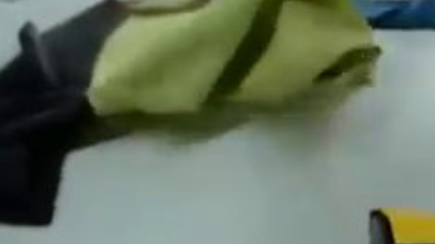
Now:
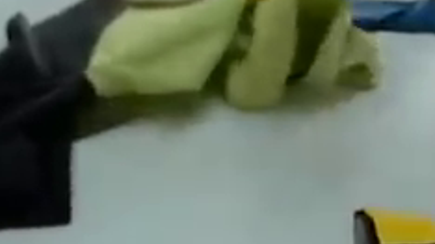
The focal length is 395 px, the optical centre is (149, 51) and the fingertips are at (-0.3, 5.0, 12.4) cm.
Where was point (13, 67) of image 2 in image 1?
[23, 75]
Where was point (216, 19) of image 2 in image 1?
[217, 23]
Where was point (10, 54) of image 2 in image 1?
[20, 62]
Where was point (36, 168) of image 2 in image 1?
[27, 173]
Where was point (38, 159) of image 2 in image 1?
[29, 164]
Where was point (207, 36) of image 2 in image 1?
[208, 40]
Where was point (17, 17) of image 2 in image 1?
[27, 25]
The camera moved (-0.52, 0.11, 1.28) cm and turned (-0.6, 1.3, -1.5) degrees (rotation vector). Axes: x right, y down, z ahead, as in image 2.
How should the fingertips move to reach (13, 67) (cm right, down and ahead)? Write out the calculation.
Match in image 1: (23, 75)
Lens distortion: small
Corrected for the turn = (23, 75) rotated by (0.6, -1.3, 1.5) degrees = (13, 68)
Parallax in y = 68 - 67 = 1 px, too small to triangulate
Depth by eye: about 27.4 cm
Right of the camera: about -9.8 cm
Down from the camera: about 1.2 cm
From the fingertips = (right, down, depth) - fingertips = (-9.8, 1.2, 27.4) - (-0.3, 5.0, 12.4) = (-9.5, -3.8, 15.0) cm
Is that point where the fingertips would close? no
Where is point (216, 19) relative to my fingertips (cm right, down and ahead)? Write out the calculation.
Match in image 1: (217, 23)
Lens distortion: small
Corrected for the turn = (217, 23) rotated by (0.6, -1.3, 1.5) degrees = (209, 21)
Parallax in x = 209 - 216 = -7 px, too small to triangulate
Depth by eye: about 30.4 cm
Right of the camera = (x - centre x) * depth / focal length = (216 - 149) * 30.4 / 395 = 5.2 cm
Down from the camera = (y - centre y) * depth / focal length = (19 - 51) * 30.4 / 395 = -2.5 cm
From the fingertips = (right, down, depth) - fingertips = (5.2, -2.5, 30.4) - (-0.3, 5.0, 12.4) = (5.5, -7.5, 18.0) cm
Is that point where the fingertips would close? no
